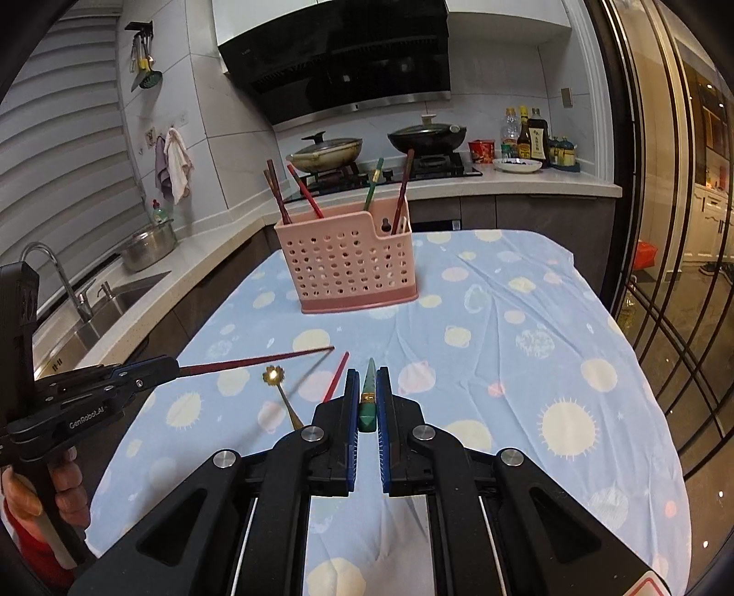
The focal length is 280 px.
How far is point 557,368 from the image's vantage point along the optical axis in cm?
26.2

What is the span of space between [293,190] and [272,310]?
998 mm

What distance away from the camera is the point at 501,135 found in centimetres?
110.5

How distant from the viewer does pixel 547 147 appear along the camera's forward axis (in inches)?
34.37

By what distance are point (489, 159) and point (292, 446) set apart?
1.342 metres

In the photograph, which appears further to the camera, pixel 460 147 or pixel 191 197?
pixel 460 147

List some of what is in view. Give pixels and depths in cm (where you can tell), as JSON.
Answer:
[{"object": "blue dotted cloth", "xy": [505, 321], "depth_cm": 34.2}, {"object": "pink perforated utensil holder", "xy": [347, 266], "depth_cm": 39.1}, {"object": "gold flower-headed spoon", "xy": [276, 380], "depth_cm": 32.5}, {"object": "green chopstick", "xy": [369, 395]}, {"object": "red chopstick", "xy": [336, 375], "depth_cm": 32.2}]

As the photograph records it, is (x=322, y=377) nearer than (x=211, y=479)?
No

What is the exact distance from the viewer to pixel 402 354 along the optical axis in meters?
0.332

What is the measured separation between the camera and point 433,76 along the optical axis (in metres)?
0.915

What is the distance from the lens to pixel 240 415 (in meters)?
0.290

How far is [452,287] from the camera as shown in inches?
16.82

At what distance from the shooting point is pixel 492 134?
3.645 ft

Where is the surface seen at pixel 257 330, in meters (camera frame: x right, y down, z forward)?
(-0.175, 0.035, 0.425)

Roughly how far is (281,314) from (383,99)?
1164 mm

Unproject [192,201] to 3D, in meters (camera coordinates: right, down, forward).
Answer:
(-0.704, -0.425, 0.922)

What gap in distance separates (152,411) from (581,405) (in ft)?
1.763

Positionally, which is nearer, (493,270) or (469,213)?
(493,270)
